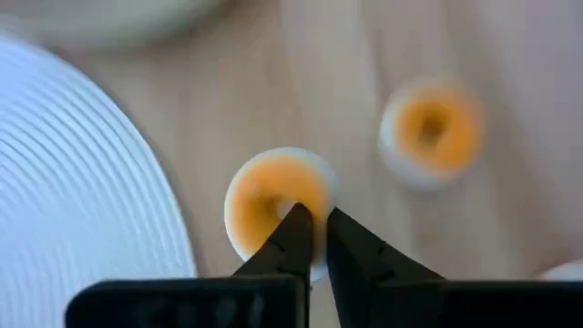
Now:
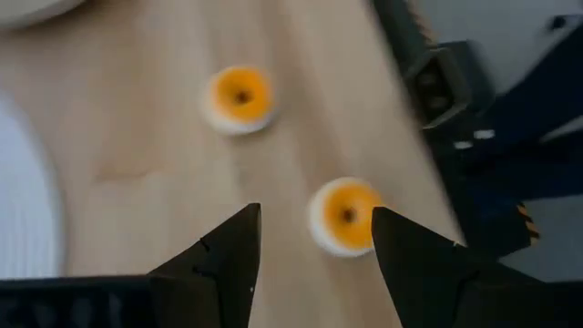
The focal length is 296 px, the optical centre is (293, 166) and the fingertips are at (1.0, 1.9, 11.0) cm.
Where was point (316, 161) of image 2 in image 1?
[521, 226]
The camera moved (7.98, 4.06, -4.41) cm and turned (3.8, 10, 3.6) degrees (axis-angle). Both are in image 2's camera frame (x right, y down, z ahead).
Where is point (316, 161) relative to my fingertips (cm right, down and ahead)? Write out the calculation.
Match in image 1: (521, 226)
Lens distortion: small
Corrected for the turn = (521, 226) rotated by (-3.8, -10, -3.6) degrees = (454, 227)
Parallax in x = 454 - 316 = 138 px
Pixels from centre = 454 - 293 = 161 px
Depth = (focal length * move right - pixels from centre * move ahead) / parallax = (296 * 7.98 - 161 * (-4.41)) / 138 = (2362.08 - (-710.01)) / 138 = 3072.09 / 138 = 22.3 cm
Right of the camera = (x - centre x) * depth / focal length = (316 - 293) * 22.3 / 296 = 1.7 cm
Down from the camera = (y - centre y) * depth / focal length = (161 - 166) * 22.3 / 296 = -0.4 cm
From the fingertips = (right, down, depth) - fingertips = (1.7, -0.4, 22.3) - (1.0, 1.9, 11.0) = (0.7, -2.3, 11.3) cm
Between the fingers? no
